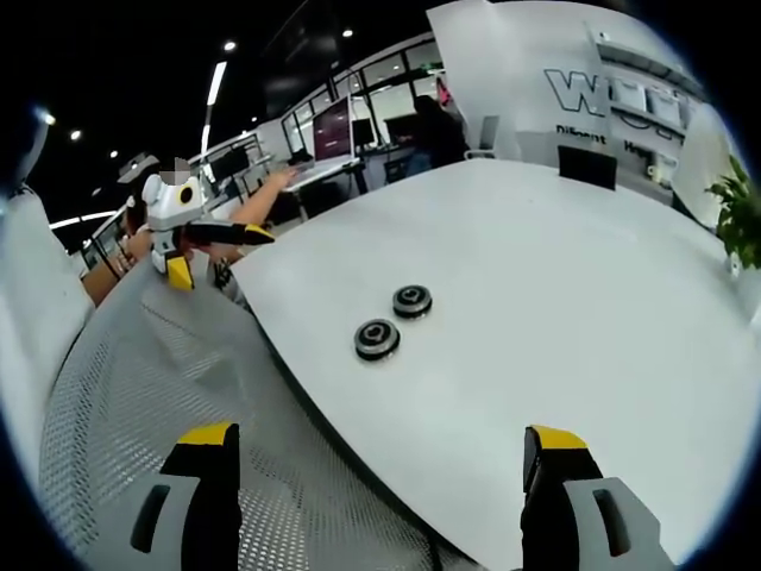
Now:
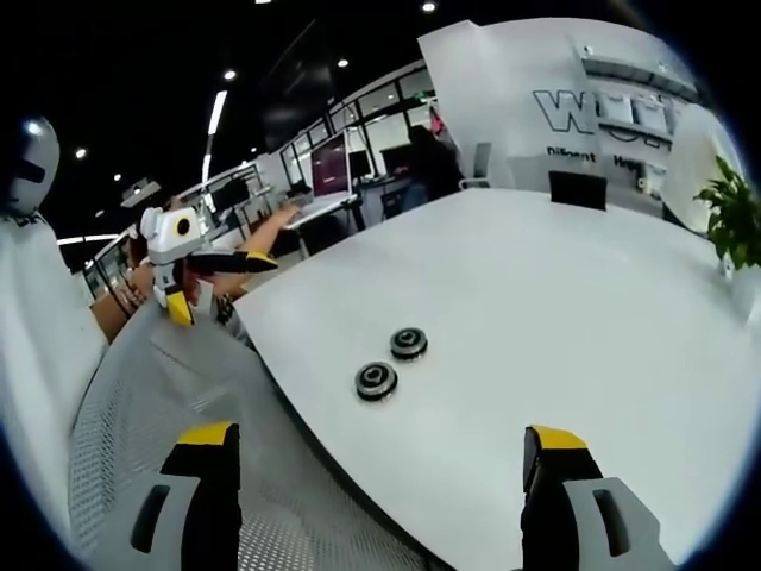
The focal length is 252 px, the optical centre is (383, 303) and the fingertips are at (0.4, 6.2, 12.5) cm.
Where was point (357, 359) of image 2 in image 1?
[357, 318]
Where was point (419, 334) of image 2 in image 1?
[423, 292]
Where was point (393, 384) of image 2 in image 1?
[395, 343]
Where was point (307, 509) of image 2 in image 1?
[300, 479]
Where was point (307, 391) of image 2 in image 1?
[304, 352]
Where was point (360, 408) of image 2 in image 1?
[360, 368]
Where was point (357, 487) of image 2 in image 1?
[355, 455]
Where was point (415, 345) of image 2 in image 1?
[419, 303]
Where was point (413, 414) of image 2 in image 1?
[415, 377]
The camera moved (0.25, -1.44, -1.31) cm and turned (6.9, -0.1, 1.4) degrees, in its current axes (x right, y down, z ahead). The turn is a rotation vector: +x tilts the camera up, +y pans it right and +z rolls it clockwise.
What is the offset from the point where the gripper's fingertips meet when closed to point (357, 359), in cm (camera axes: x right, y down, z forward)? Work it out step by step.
Match in image 1: (357, 318)
Lens distortion: small
Corrected for the turn = (357, 318) rotated by (-6.9, 0.1, -1.4) degrees = (358, 349)
Disparity in y = 349 - 359 = -10 px
Pixels from centre = 349 - 303 = 46 px
Depth = (focal length × move down - pixels from centre × move ahead) / disparity = (252 × (-1.44) - 46 × (-1.31)) / (-10) = (-362.88 - (-60.26)) / (-10) = -302.62 / (-10) = 30.3 cm
Right of the camera ≈ -3.2 cm
Down from the camera ≈ 6.9 cm
From the fingertips = (right, down, depth) - fingertips = (-3.2, 6.9, 30.3) - (0.4, 6.2, 12.5) = (-3.6, 0.7, 17.8) cm
Would closing now pinch that exact spot? no
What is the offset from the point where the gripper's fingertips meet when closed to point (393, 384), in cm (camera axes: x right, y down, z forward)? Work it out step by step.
Match in image 1: (395, 343)
Lens distortion: small
Corrected for the turn = (395, 343) rotated by (-6.9, 0.1, -1.4) degrees = (397, 375)
Disparity in y = 375 - 384 = -9 px, too small to triangulate
Depth by eye ≈ 24.3 cm
Right of the camera ≈ 1.1 cm
Down from the camera ≈ 8.1 cm
From the fingertips = (right, down, depth) - fingertips = (1.1, 8.1, 24.3) - (0.4, 6.2, 12.5) = (0.7, 1.9, 11.8) cm
Would closing now pinch that exact spot? no
